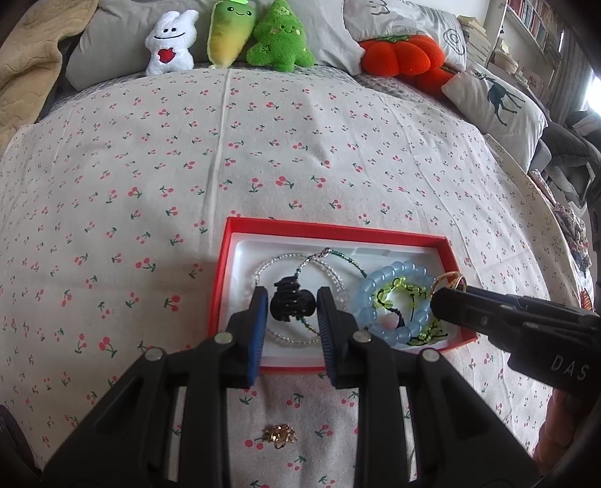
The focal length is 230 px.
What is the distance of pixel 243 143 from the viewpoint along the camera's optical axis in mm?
256

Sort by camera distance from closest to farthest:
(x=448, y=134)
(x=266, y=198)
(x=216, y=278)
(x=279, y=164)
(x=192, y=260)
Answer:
(x=216, y=278), (x=192, y=260), (x=266, y=198), (x=279, y=164), (x=448, y=134)

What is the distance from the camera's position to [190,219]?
18.7 cm

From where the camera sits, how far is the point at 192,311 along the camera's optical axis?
15.0cm

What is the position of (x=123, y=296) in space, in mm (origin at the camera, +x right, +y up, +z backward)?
(-136, -42, -137)

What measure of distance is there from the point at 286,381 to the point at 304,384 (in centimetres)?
1.3

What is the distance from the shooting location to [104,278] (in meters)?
0.139

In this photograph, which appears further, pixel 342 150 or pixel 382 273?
pixel 342 150

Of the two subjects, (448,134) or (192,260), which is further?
(448,134)

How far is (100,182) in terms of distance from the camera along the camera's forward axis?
0.602ft

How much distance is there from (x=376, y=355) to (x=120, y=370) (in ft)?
0.538

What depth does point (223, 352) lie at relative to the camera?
0.228 ft

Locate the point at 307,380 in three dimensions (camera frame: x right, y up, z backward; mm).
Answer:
(5, -96, -143)

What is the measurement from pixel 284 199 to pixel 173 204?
0.107m

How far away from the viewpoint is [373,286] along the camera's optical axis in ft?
0.484

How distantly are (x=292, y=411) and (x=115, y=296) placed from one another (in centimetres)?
15.7

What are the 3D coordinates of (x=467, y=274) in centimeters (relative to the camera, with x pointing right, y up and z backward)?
(19.6, -3.7, -22.0)

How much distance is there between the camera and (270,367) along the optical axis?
9.8 centimetres

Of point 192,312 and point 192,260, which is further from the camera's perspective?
point 192,260

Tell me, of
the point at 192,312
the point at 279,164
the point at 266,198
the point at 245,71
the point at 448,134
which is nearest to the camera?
the point at 192,312

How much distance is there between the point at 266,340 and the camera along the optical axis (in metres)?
0.125

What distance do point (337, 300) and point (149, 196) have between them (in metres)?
0.195
